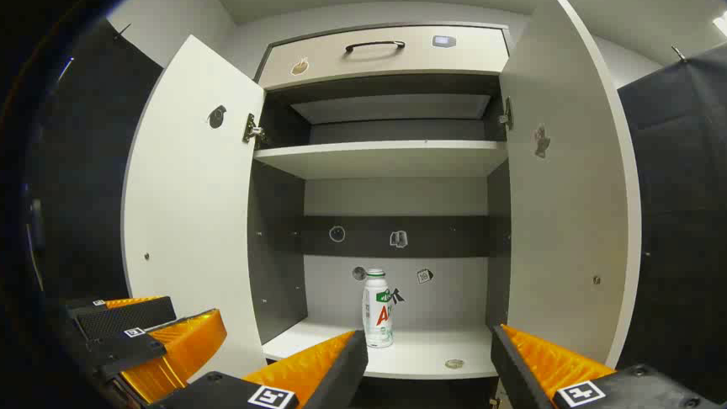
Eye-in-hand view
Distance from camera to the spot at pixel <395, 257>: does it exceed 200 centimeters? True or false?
False

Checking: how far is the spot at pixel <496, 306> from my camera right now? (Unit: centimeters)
It's 50 centimeters away.

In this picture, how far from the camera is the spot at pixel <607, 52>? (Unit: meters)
The spot at pixel <607, 52> sits about 1.20 meters away.

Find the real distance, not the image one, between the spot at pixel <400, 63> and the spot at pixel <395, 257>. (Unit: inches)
They're about 20 inches apart.

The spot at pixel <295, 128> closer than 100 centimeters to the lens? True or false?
True

